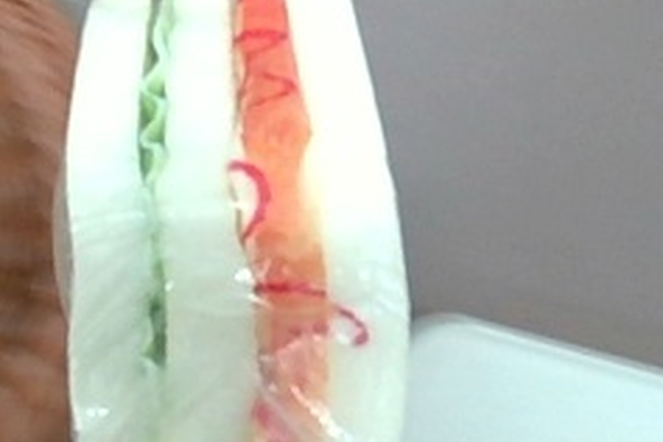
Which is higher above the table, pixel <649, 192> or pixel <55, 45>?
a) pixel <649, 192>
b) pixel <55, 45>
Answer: b) pixel <55, 45>
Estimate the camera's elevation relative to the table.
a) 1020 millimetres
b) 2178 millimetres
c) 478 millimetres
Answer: c) 478 millimetres
